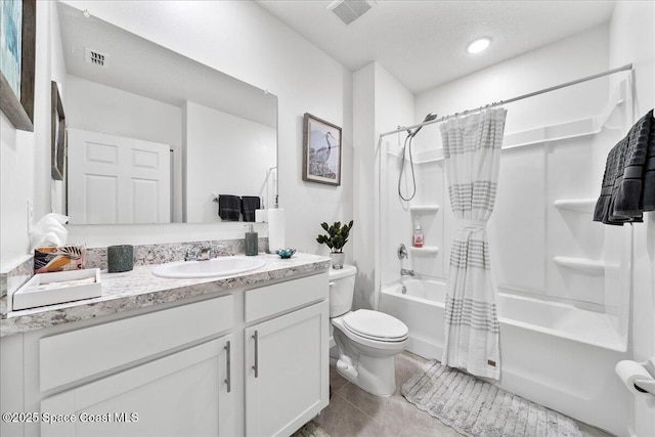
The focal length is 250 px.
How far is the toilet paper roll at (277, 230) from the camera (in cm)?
162.7
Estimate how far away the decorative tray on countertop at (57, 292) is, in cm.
70.3
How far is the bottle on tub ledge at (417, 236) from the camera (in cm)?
272.9
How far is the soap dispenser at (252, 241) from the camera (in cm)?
155.6
